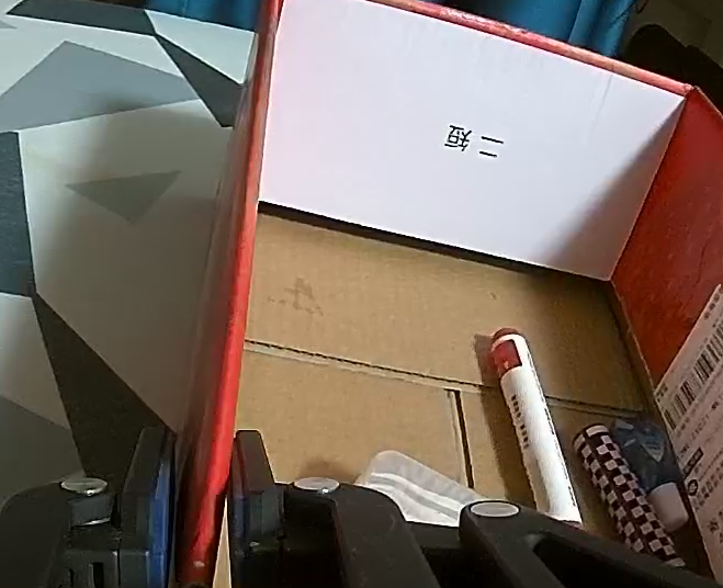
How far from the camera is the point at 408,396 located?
0.335 metres

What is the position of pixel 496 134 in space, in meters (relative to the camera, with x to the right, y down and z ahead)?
(0.066, -0.075, 0.383)

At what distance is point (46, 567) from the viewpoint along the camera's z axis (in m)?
0.077

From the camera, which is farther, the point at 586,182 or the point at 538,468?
the point at 586,182

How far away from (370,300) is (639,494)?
0.150m

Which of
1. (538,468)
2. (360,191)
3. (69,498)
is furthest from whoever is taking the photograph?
(360,191)

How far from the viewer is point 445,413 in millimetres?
334

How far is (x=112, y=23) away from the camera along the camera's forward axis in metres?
0.530

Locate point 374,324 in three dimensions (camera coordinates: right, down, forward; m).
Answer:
(0.006, 0.013, 0.364)

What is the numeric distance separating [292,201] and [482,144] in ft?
0.317

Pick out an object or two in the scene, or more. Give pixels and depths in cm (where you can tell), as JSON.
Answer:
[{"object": "checkered tube", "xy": [629, 495], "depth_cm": 29.6}, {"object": "red cardboard box", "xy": [228, 281]}, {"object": "white packet", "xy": [404, 484]}, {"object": "red cap", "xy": [508, 353], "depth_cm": 34.6}]

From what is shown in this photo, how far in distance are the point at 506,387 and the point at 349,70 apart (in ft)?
0.507

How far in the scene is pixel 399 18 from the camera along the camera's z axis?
13.74 inches

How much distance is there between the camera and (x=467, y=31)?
355mm

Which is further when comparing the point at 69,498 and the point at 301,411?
the point at 301,411

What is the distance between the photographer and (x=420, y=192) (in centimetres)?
39.8

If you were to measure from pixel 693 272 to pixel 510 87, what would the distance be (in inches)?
4.68

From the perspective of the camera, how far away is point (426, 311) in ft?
1.250
